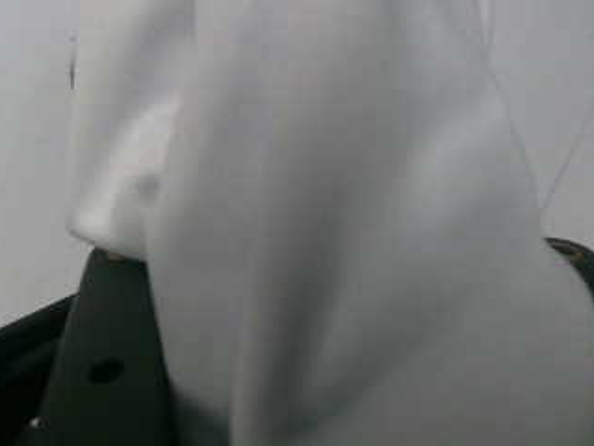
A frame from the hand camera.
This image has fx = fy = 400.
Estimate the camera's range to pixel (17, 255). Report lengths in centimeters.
Approx. 13.5 cm.
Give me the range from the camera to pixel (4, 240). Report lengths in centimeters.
Approx. 13.6 cm.
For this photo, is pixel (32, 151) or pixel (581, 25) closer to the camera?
Pixel (32, 151).
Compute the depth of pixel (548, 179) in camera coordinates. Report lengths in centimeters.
Approx. 15.5 cm.
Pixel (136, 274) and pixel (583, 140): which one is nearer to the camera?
Pixel (136, 274).
